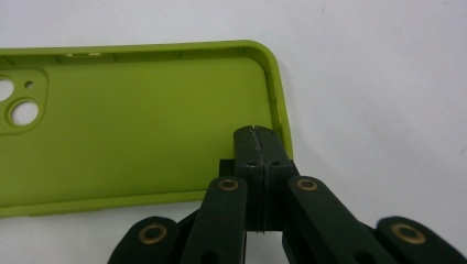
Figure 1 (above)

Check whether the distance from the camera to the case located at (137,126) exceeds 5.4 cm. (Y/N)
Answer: Y.
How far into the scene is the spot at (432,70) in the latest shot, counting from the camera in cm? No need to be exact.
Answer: ~14 cm.
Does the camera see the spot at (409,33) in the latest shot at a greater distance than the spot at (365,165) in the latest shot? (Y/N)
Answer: Y.
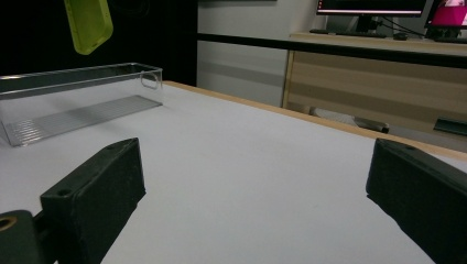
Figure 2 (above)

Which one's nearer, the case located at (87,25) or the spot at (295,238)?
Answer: The spot at (295,238).
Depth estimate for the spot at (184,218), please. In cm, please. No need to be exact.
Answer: ~22 cm.
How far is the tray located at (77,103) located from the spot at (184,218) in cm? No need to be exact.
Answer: ~27 cm.
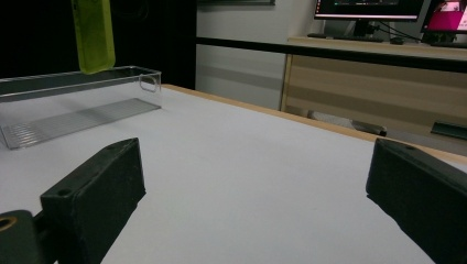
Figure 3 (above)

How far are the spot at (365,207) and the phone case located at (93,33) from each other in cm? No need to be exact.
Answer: ~46 cm.
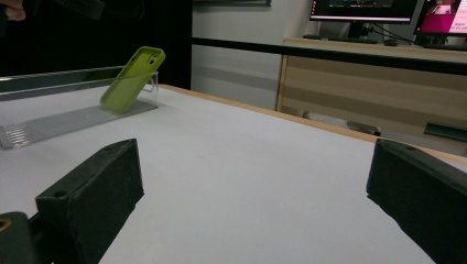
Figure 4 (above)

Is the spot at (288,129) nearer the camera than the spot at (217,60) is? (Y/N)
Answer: Y.
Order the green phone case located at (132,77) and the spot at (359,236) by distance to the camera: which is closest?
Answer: The spot at (359,236).
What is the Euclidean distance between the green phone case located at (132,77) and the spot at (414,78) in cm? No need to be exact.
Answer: ~129 cm.
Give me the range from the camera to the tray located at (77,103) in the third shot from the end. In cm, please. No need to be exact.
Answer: ~36 cm.
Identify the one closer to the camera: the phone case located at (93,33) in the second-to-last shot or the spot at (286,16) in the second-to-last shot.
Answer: The phone case located at (93,33) in the second-to-last shot.
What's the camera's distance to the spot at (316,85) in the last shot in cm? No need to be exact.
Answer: ~143 cm.
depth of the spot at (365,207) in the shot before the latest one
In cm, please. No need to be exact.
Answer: ~24 cm.
